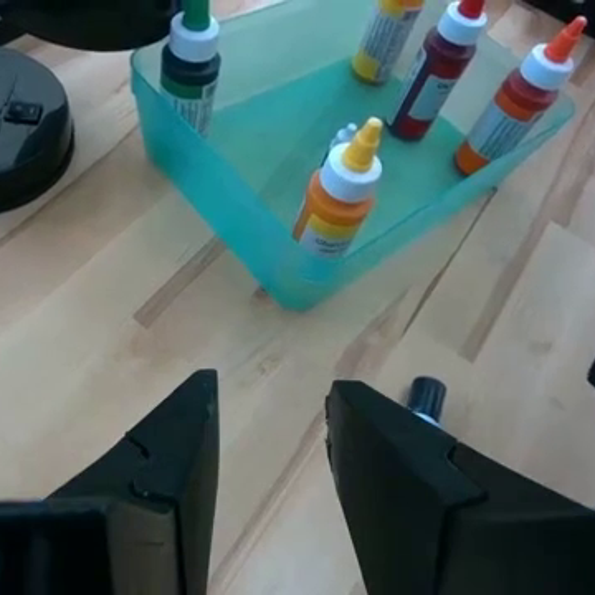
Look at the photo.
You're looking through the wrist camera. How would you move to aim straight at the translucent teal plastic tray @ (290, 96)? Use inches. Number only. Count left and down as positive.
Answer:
(-1.4, -2.5)
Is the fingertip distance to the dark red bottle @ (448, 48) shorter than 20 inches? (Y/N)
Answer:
Y.
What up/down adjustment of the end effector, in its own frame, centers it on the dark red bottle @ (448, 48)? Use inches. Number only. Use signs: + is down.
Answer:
-3.7
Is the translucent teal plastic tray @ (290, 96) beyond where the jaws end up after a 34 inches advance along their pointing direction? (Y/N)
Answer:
N.
